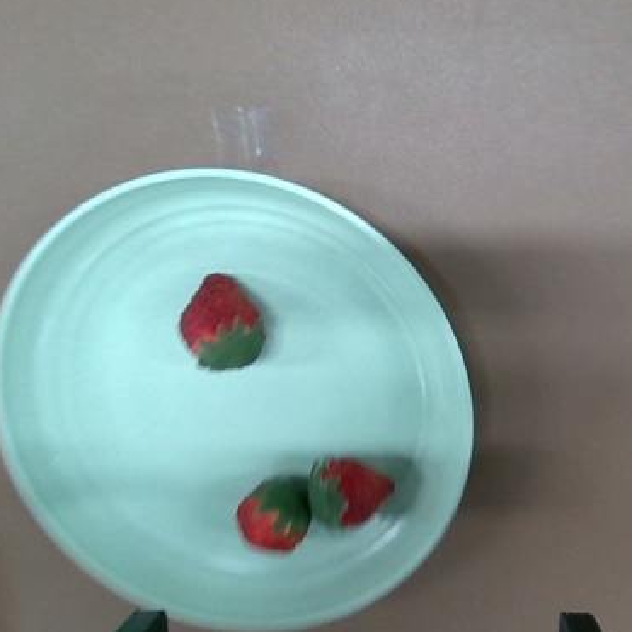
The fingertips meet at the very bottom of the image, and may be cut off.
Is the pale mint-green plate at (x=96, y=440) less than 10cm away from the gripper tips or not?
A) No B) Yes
A)
